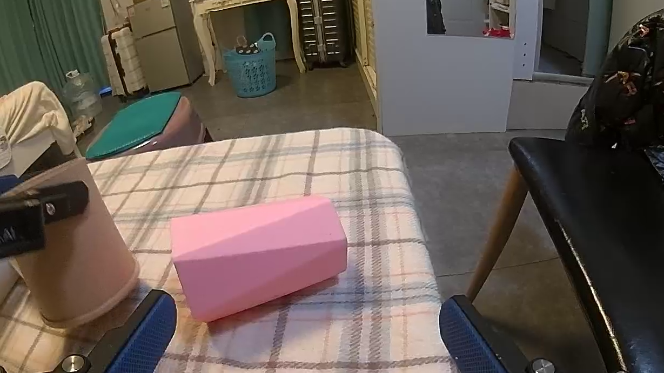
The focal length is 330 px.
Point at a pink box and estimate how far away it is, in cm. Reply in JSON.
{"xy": [256, 256], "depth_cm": 17.3}
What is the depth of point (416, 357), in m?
0.160
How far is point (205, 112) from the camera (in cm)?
196.4
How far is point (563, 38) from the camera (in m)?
1.752
